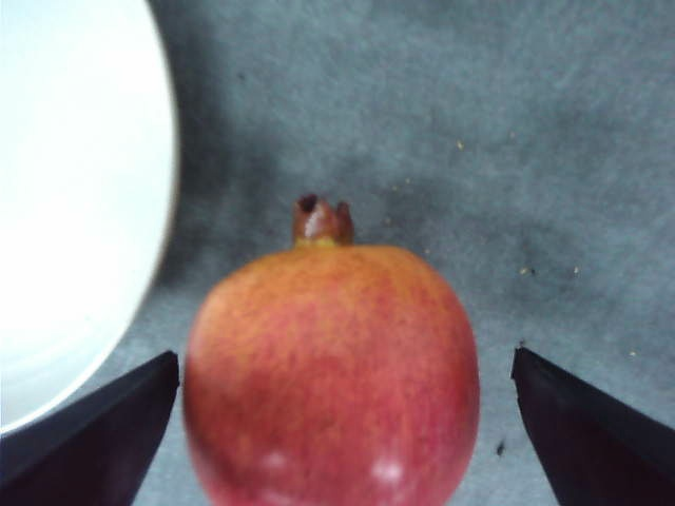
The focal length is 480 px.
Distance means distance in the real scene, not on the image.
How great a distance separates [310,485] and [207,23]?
140 millimetres

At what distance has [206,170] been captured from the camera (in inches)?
6.37

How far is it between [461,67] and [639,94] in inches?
2.13

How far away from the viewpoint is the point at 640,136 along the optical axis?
0.147 metres

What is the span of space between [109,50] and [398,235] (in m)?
0.105

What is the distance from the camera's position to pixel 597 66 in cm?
14.5

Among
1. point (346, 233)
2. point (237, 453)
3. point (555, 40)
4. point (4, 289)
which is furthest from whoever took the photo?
point (4, 289)

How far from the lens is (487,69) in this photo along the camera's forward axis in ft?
0.487

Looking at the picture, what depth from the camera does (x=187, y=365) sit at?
0.107 meters

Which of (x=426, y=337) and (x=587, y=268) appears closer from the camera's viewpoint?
(x=426, y=337)

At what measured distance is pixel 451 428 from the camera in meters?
0.097

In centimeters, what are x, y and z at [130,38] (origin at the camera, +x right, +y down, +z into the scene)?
(-6.2, -6.1, 13.7)

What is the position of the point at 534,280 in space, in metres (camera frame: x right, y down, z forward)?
(0.061, 0.010, 0.156)

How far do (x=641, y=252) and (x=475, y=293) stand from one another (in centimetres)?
5.3

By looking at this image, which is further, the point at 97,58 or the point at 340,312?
the point at 97,58

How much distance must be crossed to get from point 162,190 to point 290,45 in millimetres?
61

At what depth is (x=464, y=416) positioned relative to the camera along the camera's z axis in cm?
10.1

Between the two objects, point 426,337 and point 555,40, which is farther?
point 555,40

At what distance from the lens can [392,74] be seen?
0.152 metres

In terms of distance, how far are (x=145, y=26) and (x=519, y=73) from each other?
0.362 feet

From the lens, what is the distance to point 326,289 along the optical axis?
0.333 ft

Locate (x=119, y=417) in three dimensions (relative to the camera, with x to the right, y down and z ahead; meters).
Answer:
(-0.043, 0.031, 0.090)

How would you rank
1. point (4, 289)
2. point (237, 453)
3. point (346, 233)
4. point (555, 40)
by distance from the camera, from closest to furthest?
point (237, 453)
point (346, 233)
point (555, 40)
point (4, 289)
